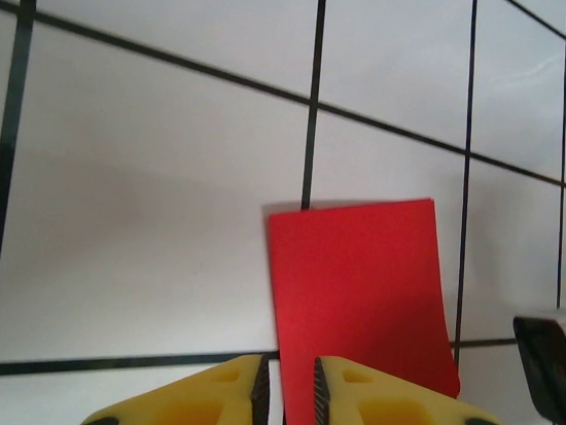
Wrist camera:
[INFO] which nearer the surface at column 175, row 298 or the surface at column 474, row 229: the surface at column 175, row 298
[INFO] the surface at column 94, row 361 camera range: 12.1 cm
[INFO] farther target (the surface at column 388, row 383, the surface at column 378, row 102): the surface at column 378, row 102
